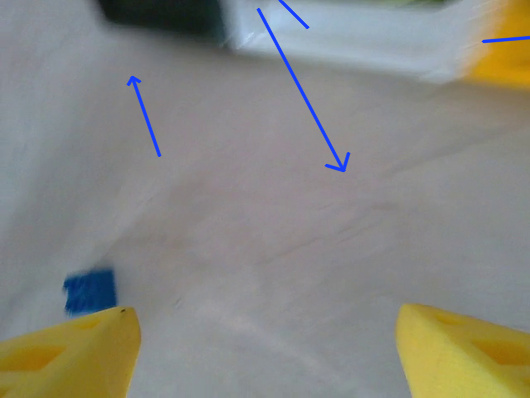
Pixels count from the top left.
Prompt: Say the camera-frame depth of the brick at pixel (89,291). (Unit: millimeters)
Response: 242 mm

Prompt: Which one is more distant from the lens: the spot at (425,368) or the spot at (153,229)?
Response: the spot at (153,229)

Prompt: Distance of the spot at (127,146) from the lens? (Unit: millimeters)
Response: 263 mm

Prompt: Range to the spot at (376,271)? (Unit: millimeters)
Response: 178 mm

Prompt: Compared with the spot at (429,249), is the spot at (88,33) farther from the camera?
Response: yep

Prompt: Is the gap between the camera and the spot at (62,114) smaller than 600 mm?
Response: yep

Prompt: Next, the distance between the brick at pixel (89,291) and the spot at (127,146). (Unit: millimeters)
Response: 116 mm

